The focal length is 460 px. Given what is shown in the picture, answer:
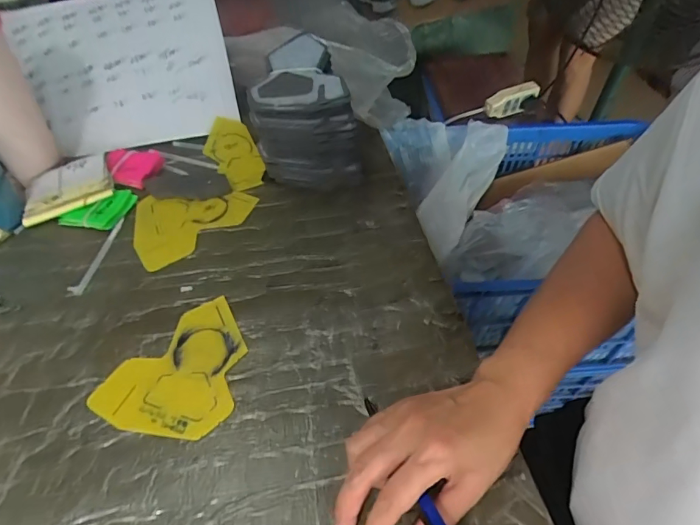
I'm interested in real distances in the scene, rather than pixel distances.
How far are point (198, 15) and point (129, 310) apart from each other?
35.1 centimetres

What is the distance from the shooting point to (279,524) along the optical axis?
1.035ft

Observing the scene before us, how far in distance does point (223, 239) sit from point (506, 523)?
0.357 metres

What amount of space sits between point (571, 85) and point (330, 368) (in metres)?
1.465

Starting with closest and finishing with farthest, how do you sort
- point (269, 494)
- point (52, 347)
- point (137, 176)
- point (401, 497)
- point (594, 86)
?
point (401, 497), point (269, 494), point (52, 347), point (137, 176), point (594, 86)

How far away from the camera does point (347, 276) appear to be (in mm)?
453

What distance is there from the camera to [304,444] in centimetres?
35.0

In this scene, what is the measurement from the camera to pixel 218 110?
1.978 feet

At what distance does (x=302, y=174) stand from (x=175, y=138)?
0.194 metres

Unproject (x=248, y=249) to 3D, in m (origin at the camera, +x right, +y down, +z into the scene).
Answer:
(-0.105, -0.014, 0.478)

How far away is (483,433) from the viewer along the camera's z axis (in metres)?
0.301

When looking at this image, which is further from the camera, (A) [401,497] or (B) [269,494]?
(B) [269,494]

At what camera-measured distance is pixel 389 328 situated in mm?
415

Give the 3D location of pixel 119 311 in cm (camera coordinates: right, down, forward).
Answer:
(-21.2, 4.5, 42.4)

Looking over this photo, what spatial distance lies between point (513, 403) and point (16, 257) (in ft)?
1.566

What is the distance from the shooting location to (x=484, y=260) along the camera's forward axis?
2.289 feet

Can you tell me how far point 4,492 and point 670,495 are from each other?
1.352 ft

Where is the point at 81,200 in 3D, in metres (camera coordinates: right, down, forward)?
(-0.284, -0.066, 0.489)

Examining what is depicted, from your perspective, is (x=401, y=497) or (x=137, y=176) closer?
(x=401, y=497)

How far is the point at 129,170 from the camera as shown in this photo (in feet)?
1.733

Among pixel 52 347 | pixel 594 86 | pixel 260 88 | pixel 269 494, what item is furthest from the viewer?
pixel 594 86

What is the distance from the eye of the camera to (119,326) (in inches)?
16.32

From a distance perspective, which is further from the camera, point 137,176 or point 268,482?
point 137,176
